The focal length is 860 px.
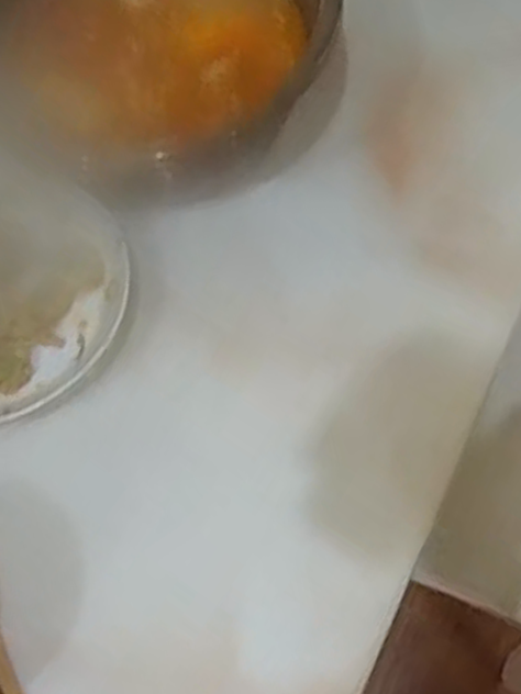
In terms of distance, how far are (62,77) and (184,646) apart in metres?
0.405

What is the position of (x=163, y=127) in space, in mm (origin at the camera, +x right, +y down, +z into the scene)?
(-71, -161, 630)

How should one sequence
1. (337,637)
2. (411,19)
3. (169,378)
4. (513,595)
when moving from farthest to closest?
(513,595)
(411,19)
(169,378)
(337,637)

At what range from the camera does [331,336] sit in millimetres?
602

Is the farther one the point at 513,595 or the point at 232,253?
the point at 513,595

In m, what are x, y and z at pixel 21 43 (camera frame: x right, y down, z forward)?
(-0.174, -0.222, 0.630)

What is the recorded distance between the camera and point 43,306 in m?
0.610

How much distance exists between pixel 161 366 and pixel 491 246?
0.257 m

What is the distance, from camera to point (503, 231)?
0.631m

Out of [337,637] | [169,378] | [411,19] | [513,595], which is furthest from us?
[513,595]

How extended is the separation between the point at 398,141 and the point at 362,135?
0.030 m

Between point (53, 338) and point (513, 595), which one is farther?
point (513, 595)

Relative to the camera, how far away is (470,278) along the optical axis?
614 mm

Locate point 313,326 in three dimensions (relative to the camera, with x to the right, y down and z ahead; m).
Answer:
(0.038, -0.015, 0.608)

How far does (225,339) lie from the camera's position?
0.600m

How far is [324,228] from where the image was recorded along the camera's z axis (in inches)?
25.70

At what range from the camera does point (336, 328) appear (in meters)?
0.606

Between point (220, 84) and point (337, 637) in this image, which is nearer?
point (337, 637)

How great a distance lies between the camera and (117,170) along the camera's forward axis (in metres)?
0.632

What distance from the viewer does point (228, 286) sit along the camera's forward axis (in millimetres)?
618

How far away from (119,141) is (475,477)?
0.474 meters

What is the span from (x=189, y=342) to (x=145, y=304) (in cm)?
4.3

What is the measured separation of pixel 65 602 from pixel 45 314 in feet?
0.643
